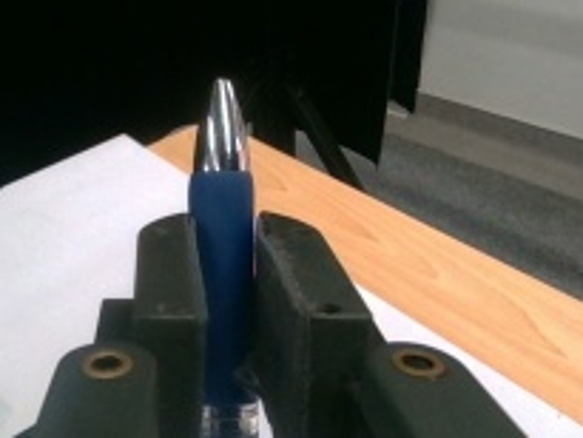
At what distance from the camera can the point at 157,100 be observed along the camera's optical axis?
3.954 ft

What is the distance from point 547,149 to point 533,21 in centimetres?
31.9

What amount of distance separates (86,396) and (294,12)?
1.45 metres

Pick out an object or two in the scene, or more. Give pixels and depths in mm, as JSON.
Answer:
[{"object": "blue pen", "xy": [223, 226], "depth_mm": 97}]

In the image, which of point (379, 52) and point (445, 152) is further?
point (445, 152)

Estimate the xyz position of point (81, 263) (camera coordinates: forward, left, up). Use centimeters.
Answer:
(40.3, 14.2, -3.0)

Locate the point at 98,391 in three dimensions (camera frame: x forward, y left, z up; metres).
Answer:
(0.062, 0.020, -0.018)

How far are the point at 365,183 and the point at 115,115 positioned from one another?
0.75 metres

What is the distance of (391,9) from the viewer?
4.275 ft

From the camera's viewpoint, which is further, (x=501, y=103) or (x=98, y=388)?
(x=501, y=103)

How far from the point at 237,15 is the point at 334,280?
128.7 centimetres

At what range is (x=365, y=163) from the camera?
1744 millimetres

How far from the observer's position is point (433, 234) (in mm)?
457

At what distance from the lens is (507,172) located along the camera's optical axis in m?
1.69

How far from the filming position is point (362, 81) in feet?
4.66

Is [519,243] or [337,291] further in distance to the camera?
[519,243]

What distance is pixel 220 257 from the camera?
97 millimetres

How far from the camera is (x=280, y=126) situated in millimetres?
1538
